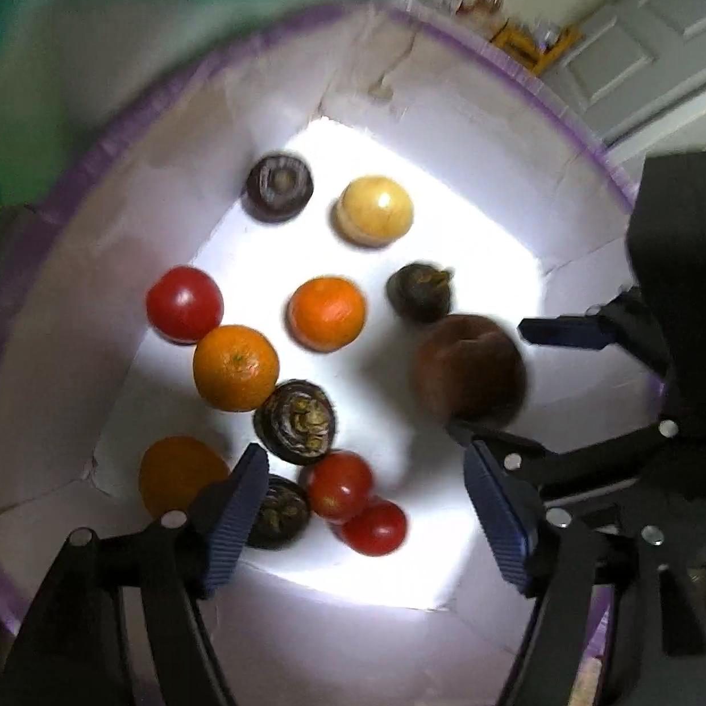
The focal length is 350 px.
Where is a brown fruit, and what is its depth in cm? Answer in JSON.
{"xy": [468, 374], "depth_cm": 19.2}
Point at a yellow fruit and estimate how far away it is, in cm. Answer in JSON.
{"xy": [374, 210], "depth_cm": 20.5}
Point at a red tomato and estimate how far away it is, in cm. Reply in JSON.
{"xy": [341, 485], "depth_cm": 18.1}
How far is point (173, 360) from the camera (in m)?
0.191
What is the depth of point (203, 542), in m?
0.066
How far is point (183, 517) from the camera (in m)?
0.070
